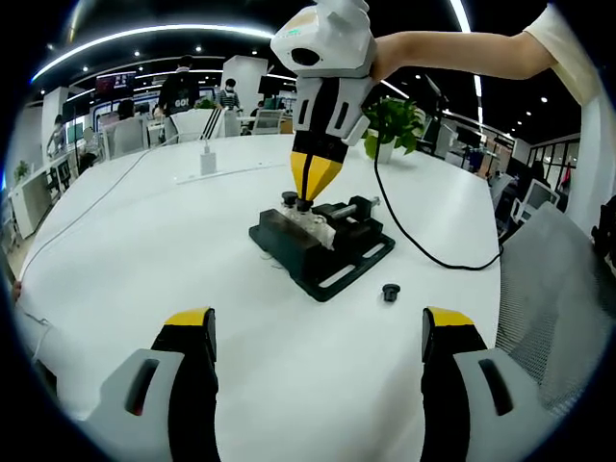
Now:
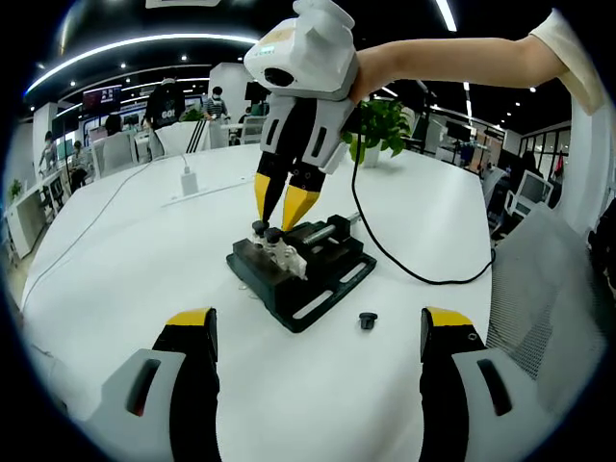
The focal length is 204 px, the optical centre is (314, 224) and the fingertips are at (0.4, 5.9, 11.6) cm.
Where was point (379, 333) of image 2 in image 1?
[400, 307]
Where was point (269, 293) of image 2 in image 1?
[297, 259]
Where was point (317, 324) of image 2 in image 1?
[341, 295]
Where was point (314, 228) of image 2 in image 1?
[335, 207]
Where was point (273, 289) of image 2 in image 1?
[303, 253]
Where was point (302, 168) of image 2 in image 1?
[326, 139]
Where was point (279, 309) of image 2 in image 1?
[305, 277]
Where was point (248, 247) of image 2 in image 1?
[276, 216]
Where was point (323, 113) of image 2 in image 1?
[345, 89]
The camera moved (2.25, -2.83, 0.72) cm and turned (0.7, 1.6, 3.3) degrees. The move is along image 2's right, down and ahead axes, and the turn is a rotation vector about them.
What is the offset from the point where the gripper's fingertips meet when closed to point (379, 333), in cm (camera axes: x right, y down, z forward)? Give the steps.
Match in image 1: (400, 307)
Lens distortion: too large to triangulate
Depth by eye ≈ 17.4 cm
Right of the camera ≈ 6.4 cm
Down from the camera ≈ 10.9 cm
Offset = (right, down, depth) - fingertips = (6.4, 10.9, 17.4) - (0.4, 5.9, 11.6) = (6.0, 5.0, 5.8) cm
Between the fingers? no
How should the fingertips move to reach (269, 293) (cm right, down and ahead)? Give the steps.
Match in image 1: (297, 259)
Lens distortion: too large to triangulate
Depth by eye ≈ 17.5 cm
Right of the camera ≈ -4.1 cm
Down from the camera ≈ 6.3 cm
Offset = (right, down, depth) - fingertips = (-4.1, 6.3, 17.5) - (0.4, 5.9, 11.6) = (-4.5, 0.4, 5.9) cm
Between the fingers? no
